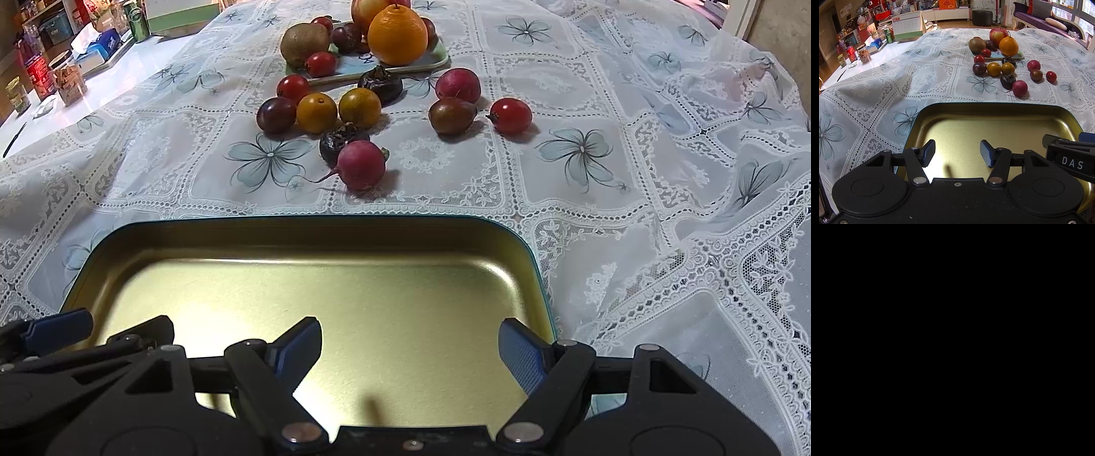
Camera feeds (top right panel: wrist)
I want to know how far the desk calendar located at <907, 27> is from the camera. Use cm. The z-distance from the camera to the desk calendar located at <907, 27> is 75.5cm.
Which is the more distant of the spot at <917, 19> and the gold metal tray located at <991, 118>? Depth comparison of the spot at <917, 19> and the gold metal tray located at <991, 118>: the farther is the spot at <917, 19>.
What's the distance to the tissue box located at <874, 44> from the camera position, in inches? The tissue box located at <874, 44> is at a depth of 30.1in.
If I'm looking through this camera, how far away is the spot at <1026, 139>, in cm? From where the picture was taken, the spot at <1026, 139> is about 20.6cm away.
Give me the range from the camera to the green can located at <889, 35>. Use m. The green can located at <889, 35> sits 0.849m from the camera.
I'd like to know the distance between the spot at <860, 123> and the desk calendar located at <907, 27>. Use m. The straight-line distance between the spot at <860, 123> and the desk calendar located at <907, 27> is 0.905m.
